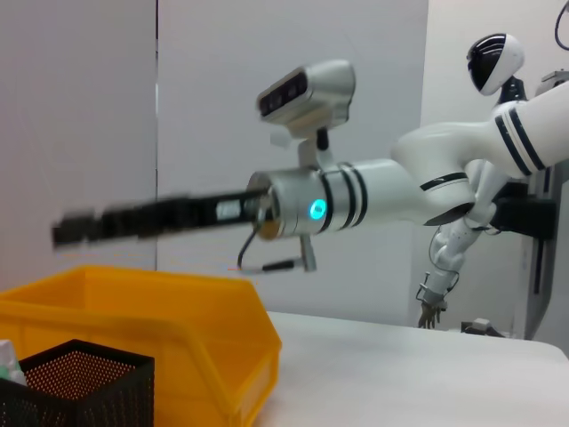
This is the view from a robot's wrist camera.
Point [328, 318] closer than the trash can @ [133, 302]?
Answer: nope
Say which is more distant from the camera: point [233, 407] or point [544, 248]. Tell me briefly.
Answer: My answer is point [544, 248].
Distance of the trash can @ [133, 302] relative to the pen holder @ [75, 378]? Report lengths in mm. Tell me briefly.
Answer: Best guess: 159 mm.
